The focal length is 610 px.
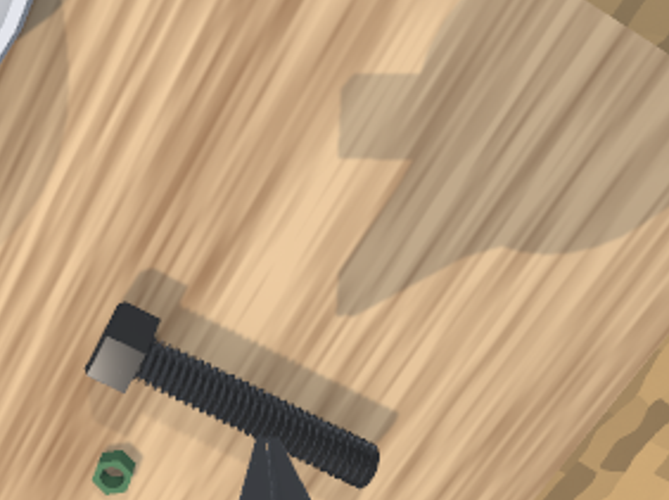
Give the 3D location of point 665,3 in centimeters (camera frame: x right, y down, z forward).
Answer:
(9.3, -7.2, 19.8)

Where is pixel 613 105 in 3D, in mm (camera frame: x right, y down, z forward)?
(82, -44, 203)

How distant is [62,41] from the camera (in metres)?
0.172

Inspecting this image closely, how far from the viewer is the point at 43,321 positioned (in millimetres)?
192

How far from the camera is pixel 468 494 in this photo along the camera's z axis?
0.232m

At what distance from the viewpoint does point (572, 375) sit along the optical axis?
22.6 cm

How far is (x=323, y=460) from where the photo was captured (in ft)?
0.651

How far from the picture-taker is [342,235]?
0.201 m

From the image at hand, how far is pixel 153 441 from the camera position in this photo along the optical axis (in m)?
0.209

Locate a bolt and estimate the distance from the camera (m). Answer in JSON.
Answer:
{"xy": [226, 396], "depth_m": 0.189}

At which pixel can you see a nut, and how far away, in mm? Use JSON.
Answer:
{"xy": [107, 479], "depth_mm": 207}

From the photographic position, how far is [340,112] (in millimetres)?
190
